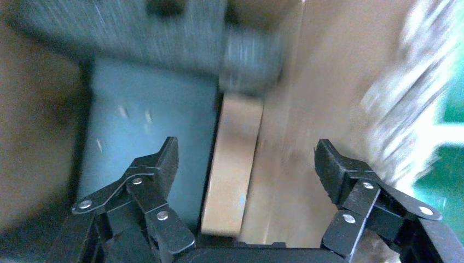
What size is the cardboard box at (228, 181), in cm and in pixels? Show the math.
True size ≈ 18.8 cm
Endpoints: (219, 235), (243, 97)
Size in the image = √((243 − 219)² + (235 − 97)²) = 140 px
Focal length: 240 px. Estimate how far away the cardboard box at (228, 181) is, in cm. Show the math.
Distance = focal length × true size / size in the image = 240 × 18.8 / 140 = 32.2 cm
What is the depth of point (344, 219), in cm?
8.4
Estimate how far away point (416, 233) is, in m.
0.088
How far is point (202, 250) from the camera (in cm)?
7.0
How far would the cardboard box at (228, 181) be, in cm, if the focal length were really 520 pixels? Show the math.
Distance = focal length × true size / size in the image = 520 × 18.8 / 140 = 69.8 cm
